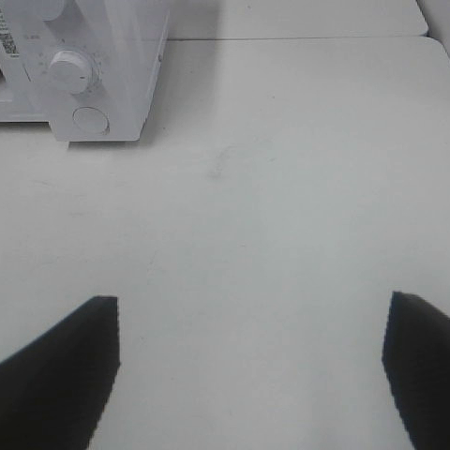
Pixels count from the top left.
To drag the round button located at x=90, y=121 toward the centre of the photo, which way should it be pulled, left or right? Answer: Right
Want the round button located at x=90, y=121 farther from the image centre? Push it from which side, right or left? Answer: Right
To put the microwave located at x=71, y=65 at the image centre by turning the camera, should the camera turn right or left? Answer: Left
